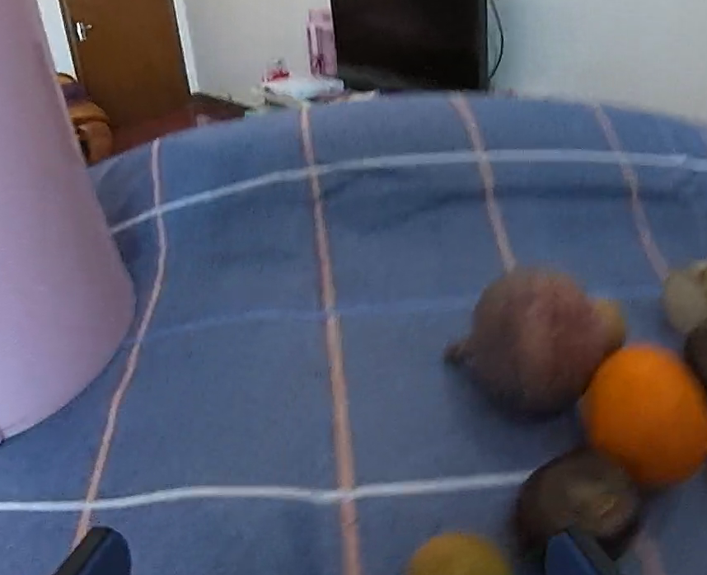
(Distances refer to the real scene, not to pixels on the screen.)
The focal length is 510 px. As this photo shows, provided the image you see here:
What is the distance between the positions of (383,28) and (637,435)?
1833 millimetres

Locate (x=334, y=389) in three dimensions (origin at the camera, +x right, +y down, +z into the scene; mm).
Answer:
(-7, 37, 180)

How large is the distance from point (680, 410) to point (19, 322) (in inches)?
9.05

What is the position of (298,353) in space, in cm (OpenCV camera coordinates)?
(-2.2, 2.6, 19.8)

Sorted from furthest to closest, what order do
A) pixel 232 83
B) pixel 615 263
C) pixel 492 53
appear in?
pixel 232 83, pixel 492 53, pixel 615 263

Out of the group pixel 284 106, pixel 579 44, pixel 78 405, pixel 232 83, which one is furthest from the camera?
pixel 232 83

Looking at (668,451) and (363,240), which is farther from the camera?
(363,240)

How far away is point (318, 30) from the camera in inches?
81.15

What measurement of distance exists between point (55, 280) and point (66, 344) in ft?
0.09

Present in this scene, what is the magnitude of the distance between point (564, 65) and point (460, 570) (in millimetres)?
1525

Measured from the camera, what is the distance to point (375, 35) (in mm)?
1717

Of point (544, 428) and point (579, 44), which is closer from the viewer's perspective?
point (544, 428)

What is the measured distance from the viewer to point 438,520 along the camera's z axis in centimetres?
13.4

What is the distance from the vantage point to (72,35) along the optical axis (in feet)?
10.27

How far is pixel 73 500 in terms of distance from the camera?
5.65 inches

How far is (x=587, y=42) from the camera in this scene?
120.3cm

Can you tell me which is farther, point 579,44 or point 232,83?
point 232,83

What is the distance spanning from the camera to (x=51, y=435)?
171 mm

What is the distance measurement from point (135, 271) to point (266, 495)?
170mm

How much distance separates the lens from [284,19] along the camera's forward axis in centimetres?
244.7

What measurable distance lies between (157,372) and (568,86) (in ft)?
4.84

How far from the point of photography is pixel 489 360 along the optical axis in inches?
6.21

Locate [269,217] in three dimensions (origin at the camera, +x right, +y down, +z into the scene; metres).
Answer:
(-0.044, -0.038, 0.264)
